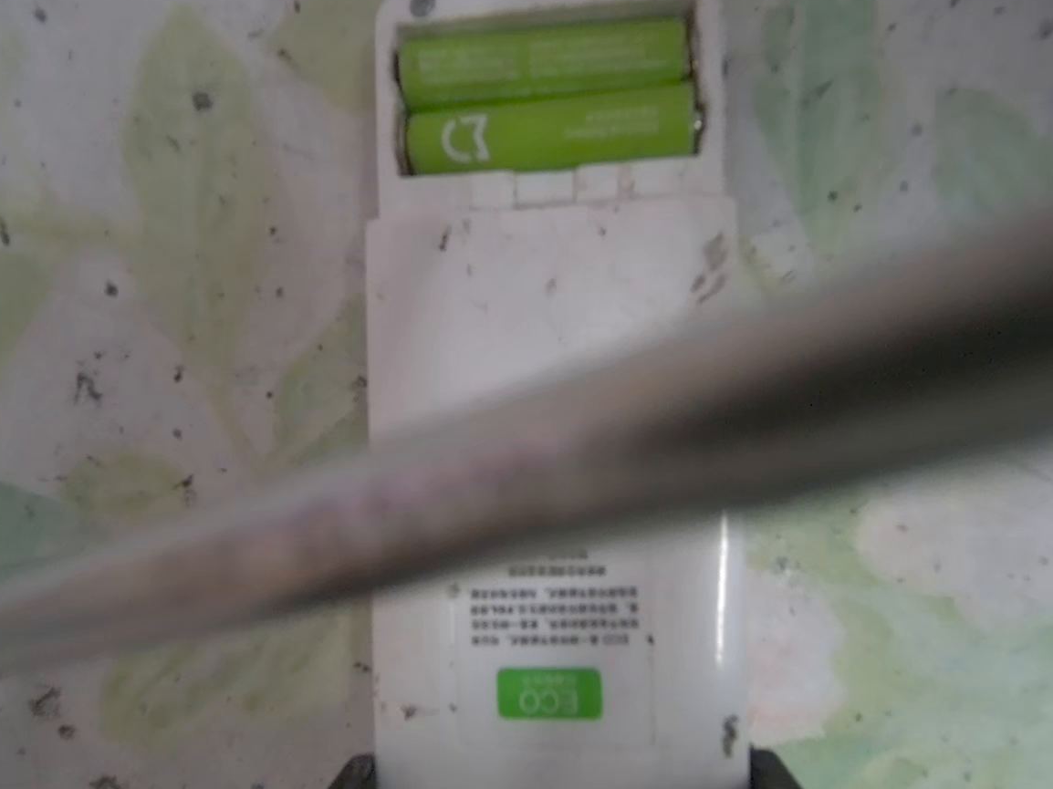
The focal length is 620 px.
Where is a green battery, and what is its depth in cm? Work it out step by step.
Location: (546, 135)
Edges: (405, 149), (695, 118)
Size in the image = √((695 - 405)² + (149 - 118)²) = 292 px
Actual size ≈ 4.3 cm
Depth = focal length · actual size / size in the image = 620 · 4.3 / 292 = 9.1 cm
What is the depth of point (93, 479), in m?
0.112
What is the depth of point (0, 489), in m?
0.113
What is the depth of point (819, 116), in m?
0.103
